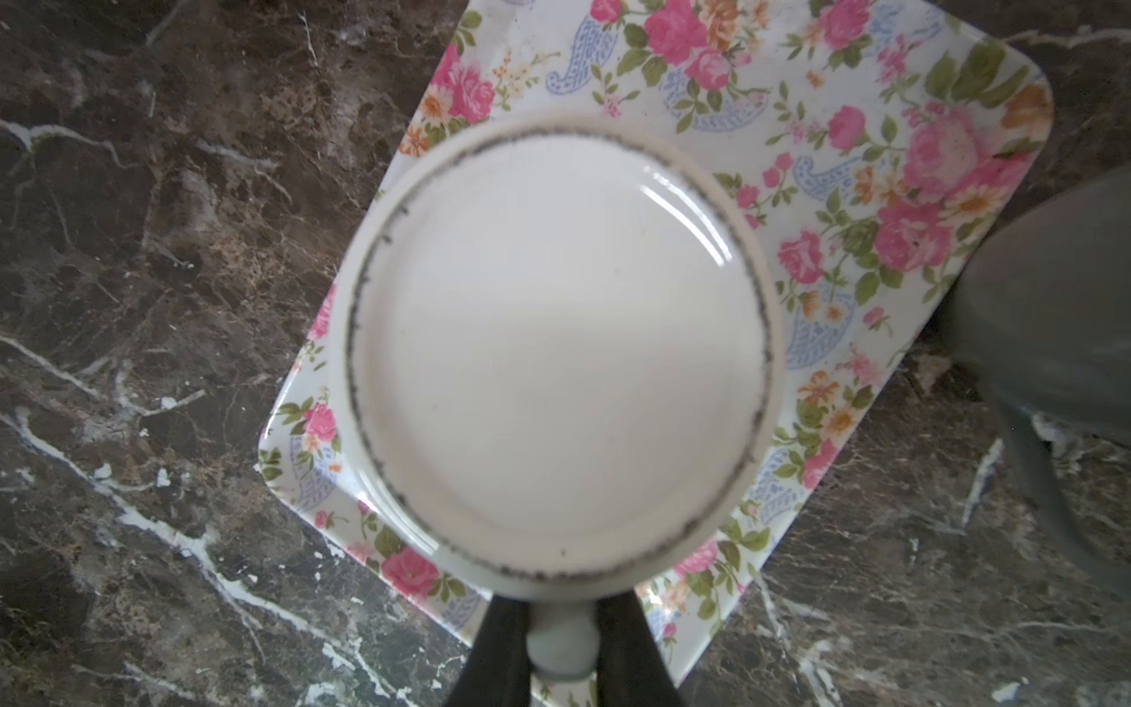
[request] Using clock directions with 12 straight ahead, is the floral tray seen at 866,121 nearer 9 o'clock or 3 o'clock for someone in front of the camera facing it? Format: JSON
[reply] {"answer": "9 o'clock"}
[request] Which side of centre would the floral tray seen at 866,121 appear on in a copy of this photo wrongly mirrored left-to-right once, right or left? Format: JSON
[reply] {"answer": "left"}
